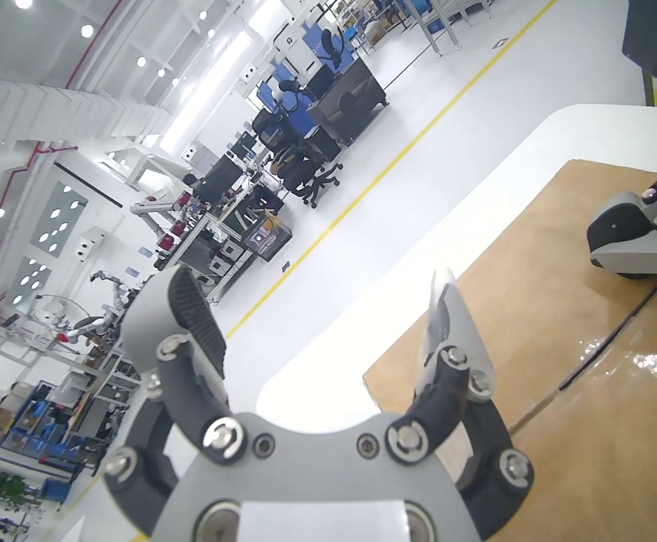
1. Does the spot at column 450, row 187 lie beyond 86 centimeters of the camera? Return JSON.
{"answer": true}
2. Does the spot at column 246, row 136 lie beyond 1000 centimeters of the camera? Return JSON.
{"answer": false}
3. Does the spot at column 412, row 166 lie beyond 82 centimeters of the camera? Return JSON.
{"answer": true}
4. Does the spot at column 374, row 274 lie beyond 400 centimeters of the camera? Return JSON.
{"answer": false}
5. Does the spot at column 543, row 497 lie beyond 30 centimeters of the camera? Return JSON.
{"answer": false}
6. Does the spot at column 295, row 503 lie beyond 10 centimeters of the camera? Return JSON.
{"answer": false}
